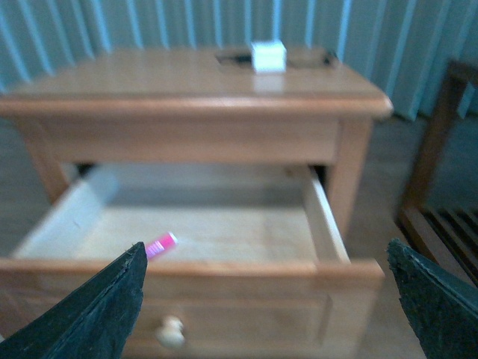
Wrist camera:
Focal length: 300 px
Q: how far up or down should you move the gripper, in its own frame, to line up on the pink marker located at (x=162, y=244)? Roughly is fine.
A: down: 22 centimeters
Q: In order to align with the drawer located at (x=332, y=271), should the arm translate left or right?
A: right
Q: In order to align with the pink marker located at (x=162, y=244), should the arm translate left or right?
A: left
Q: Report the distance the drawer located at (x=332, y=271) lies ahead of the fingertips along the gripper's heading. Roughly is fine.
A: 10 centimeters
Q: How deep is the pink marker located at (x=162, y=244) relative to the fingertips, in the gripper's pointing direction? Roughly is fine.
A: 25 centimeters
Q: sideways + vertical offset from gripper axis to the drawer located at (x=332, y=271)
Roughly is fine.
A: right: 7 centimeters / down: 11 centimeters
